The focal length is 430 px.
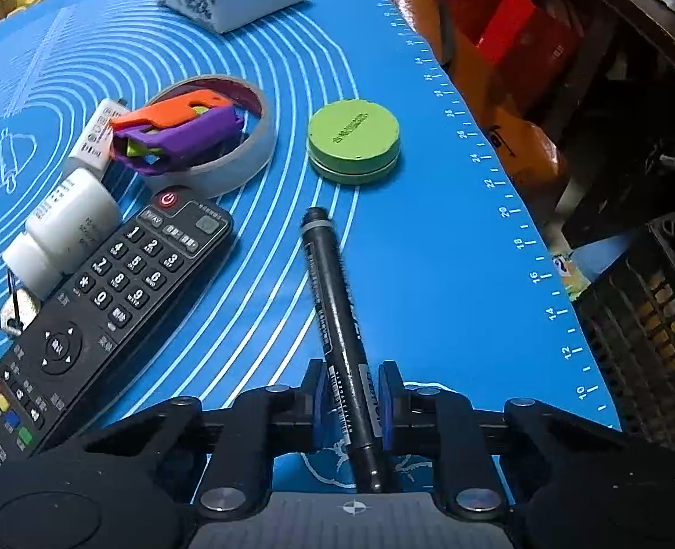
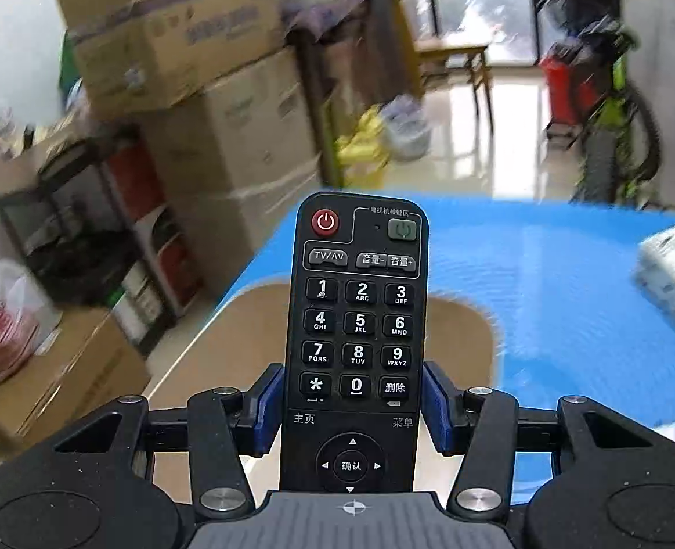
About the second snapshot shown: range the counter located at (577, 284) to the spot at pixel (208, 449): 455 millimeters.
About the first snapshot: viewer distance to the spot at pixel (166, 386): 170 millimeters.
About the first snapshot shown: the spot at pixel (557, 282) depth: 193 millimeters.
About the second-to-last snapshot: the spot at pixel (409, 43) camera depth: 290 millimeters.
